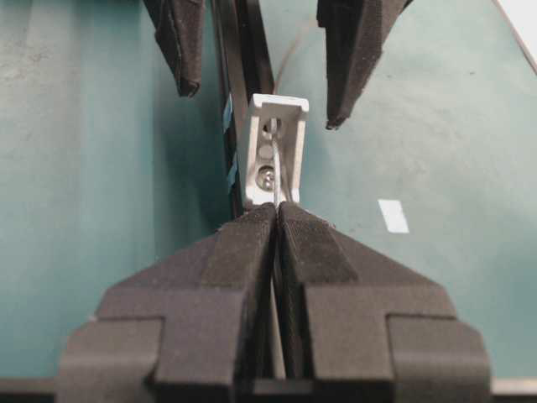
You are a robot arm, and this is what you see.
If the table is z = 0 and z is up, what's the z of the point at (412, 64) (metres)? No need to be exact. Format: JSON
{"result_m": 0.00}
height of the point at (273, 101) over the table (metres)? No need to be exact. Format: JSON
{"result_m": 0.06}
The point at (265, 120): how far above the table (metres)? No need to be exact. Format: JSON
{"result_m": 0.05}
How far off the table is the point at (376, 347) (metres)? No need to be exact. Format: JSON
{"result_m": 0.13}
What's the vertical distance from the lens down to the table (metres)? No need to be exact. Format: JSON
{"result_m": 0.18}
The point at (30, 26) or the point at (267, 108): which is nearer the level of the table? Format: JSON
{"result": "point at (30, 26)"}
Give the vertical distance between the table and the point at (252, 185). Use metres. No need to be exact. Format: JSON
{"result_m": 0.04}
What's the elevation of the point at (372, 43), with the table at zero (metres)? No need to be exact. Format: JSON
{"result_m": 0.08}
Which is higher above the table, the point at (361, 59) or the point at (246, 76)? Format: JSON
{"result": "point at (361, 59)"}
